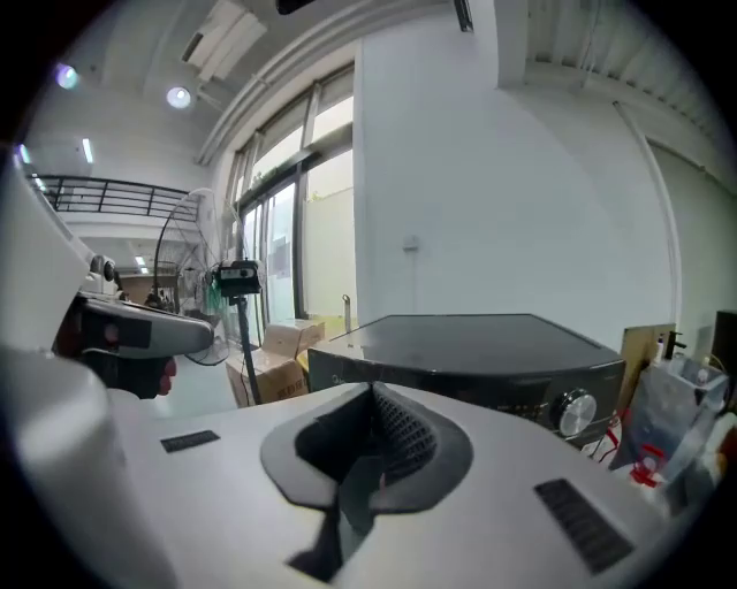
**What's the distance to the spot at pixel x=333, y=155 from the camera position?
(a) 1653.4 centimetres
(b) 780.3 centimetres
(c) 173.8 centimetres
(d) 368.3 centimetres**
(c)

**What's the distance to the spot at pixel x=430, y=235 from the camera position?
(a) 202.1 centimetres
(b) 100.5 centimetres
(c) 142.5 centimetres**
(b)

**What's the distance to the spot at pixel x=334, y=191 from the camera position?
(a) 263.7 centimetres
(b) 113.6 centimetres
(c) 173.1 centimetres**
(c)

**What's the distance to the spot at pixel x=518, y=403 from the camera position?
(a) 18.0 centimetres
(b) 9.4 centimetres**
(a)

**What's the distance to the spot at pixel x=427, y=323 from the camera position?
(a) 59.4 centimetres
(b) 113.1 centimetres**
(a)

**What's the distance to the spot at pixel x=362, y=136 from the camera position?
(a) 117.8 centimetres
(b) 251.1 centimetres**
(a)

